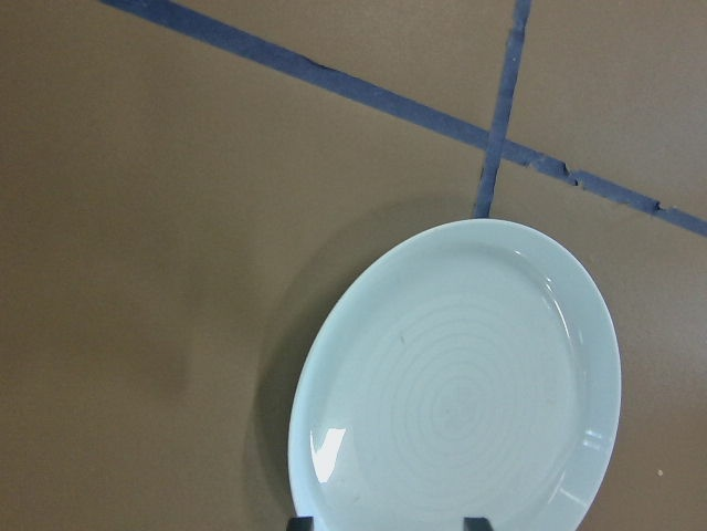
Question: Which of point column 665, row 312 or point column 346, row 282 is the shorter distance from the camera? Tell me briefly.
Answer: Looks like point column 346, row 282.

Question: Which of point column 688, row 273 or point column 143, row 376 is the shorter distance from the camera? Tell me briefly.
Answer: Looks like point column 143, row 376.

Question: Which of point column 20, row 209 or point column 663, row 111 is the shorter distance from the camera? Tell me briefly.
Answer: Looks like point column 20, row 209.

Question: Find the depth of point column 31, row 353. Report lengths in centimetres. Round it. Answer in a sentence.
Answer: Its depth is about 18 centimeters.

